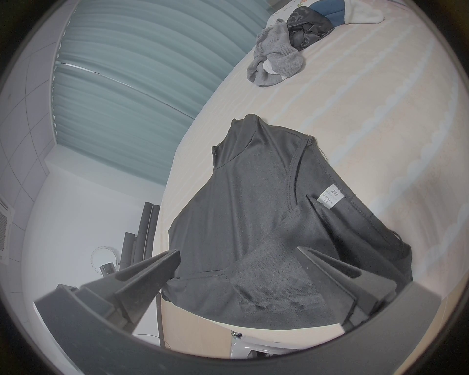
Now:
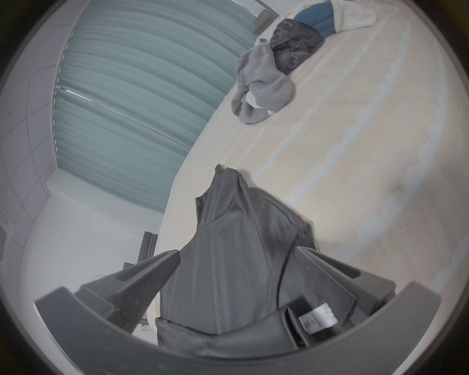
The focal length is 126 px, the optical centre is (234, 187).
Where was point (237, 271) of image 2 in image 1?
[258, 186]
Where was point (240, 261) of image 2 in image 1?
[261, 177]
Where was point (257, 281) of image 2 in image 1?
[277, 186]
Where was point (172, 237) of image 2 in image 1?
[180, 194]
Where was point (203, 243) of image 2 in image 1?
[221, 179]
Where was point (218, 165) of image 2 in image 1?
[234, 119]
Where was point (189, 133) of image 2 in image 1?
[193, 102]
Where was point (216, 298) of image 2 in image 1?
[236, 218]
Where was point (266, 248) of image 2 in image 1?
[284, 158]
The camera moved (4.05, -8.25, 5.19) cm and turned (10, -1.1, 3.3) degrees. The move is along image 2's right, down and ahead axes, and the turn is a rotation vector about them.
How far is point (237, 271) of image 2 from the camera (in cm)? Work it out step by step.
Match in image 1: (258, 186)
Lens distortion: too large to triangulate
Depth ≈ 15.2 cm
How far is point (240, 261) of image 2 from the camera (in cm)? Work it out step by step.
Match in image 1: (261, 177)
Lens distortion: too large to triangulate
Depth ≈ 15.6 cm
